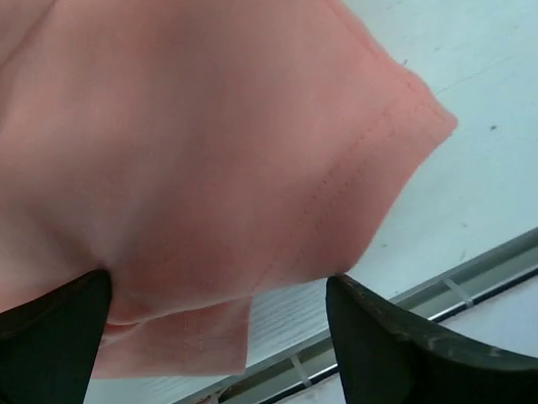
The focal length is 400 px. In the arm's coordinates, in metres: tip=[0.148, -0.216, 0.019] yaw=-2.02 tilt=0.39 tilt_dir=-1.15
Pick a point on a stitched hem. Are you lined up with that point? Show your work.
Stitched hem: at (340, 191)
Spot straight below the gripper: (214, 277)
Gap right in the image ≈ 0.048 m
Gap up in the image ≈ 0.030 m
Image right, in the arm's axes = (cos(yaw), sin(yaw)) = (cos(-2.02), sin(-2.02)) = (-0.434, -0.901)
Image up, in the arm's axes = (-sin(yaw), cos(yaw)) = (0.901, -0.434)
Move = gap right × image right + gap up × image up = 0.048 × (-0.434, -0.901) + 0.030 × (0.901, -0.434) = (0.006, -0.056) m
Goal = tip + move = (0.148, -0.216) + (0.006, -0.056) = (0.154, -0.272) m
Length of the move = √(0.006² + (-0.056)²) = 0.056 m
Lined up (within 0.02 m)? 0.056 ≥ 0.02, so no
